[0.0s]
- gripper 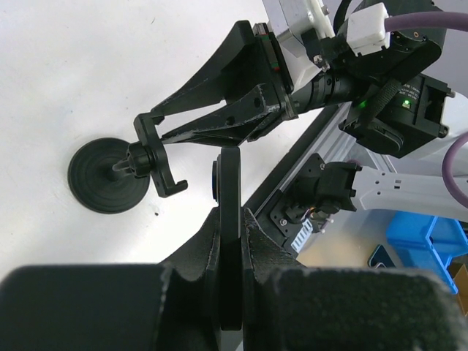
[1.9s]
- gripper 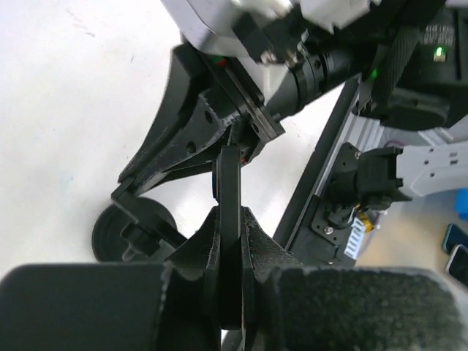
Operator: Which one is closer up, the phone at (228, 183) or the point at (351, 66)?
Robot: the phone at (228, 183)
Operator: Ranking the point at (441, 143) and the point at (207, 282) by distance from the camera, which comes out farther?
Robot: the point at (441, 143)
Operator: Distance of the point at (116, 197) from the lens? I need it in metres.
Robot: ~0.213 meters
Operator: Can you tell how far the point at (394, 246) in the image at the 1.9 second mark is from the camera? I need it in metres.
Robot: ~0.564 meters
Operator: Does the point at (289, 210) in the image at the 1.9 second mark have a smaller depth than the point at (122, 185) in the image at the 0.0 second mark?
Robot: no
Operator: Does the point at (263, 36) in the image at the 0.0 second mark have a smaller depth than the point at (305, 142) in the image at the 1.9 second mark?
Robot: yes
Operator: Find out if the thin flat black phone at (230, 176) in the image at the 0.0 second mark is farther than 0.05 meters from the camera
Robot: yes
